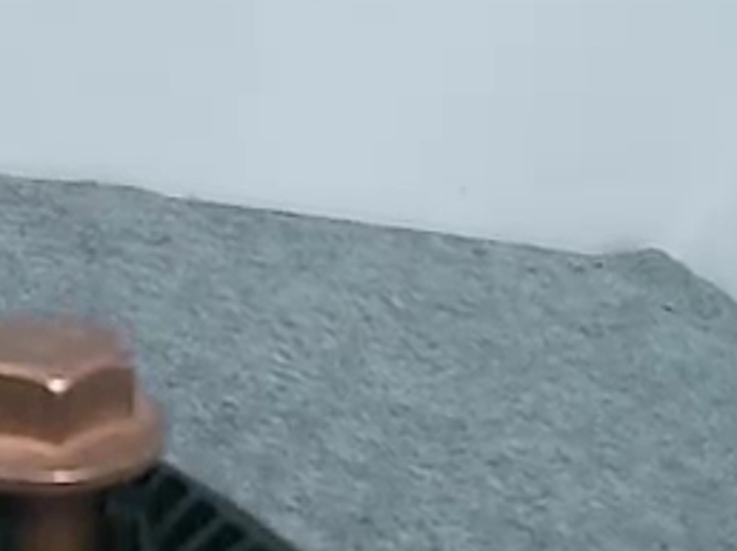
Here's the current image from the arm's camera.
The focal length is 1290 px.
what is distance of the spot at <244, 186> to the camera
Answer:
527mm
Which object lies further away from the lens, the bolt at <61, 492> or the spot at <432, 352>?
Answer:
The spot at <432, 352>
Give the 3D distance separating the bolt at <61, 492> and the spot at <269, 12>.
Answer:
395mm
I'd like the distance from the camera to the spot at <669, 132>.
Answer:
638mm
depth from camera for the spot at <269, 12>
Answer:
486mm
How far is the spot at <547, 81> from where the picture was taken?
Answer:
579mm
In this picture, how far from the camera is the spot at <175, 44>?
Answer:
473mm
